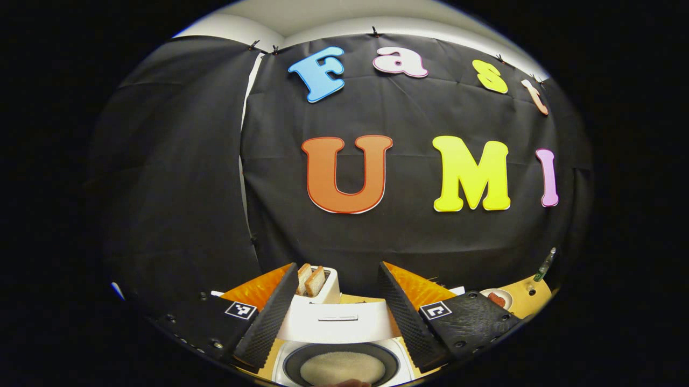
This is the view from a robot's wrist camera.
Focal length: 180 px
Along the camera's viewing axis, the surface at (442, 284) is 0.535m out.
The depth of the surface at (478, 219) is 0.488m.
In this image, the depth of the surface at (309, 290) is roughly 0.378m.
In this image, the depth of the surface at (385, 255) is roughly 0.571m.
